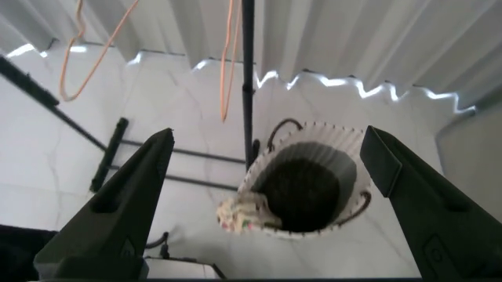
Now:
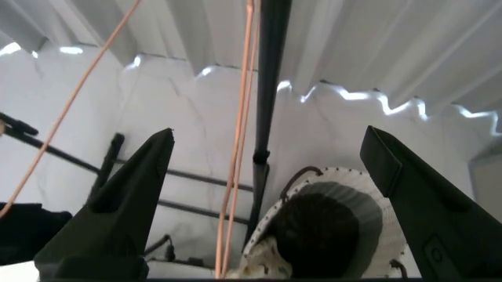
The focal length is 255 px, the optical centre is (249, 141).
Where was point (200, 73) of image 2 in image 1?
[195, 66]
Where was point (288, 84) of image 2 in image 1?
[274, 74]
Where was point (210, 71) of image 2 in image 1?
[205, 64]
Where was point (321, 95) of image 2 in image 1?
[304, 83]
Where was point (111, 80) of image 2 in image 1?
[116, 74]
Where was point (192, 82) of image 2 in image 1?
[189, 74]
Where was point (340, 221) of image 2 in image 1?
[323, 184]
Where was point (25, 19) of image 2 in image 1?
[38, 21]
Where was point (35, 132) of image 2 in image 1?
[57, 102]
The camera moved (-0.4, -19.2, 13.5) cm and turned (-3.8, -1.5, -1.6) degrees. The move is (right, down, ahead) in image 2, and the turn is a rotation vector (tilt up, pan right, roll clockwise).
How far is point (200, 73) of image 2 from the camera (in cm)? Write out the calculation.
Match in image 1: (195, 66)
Lens distortion: small
Corrected for the turn = (195, 66) rotated by (3.8, 1.5, 1.6) degrees = (203, 46)
Disparity in y = 46 - 73 = -27 px
Pixels from centre = 46 - 141 = -95 px
Depth = (focal length × move down - pixels from centre × move ahead) / disparity = (255 × (-19.2) - (-95) × 13.5) / (-27) = (-4896 - (-1282.5)) / (-27) = -3613.5 / (-27) = 133.8 cm
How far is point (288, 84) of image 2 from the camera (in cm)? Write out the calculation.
Match in image 1: (274, 74)
Lens distortion: small
Corrected for the turn = (274, 74) rotated by (3.8, 1.5, 1.6) degrees = (283, 56)
Disparity in y = 56 - 84 = -28 px
Pixels from centre = 56 - 141 = -85 px
Depth = (focal length × move down - pixels from centre × move ahead) / disparity = (255 × (-19.2) - (-85) × 13.5) / (-28) = (-4896 - (-1147.5)) / (-28) = -3748.5 / (-28) = 133.9 cm
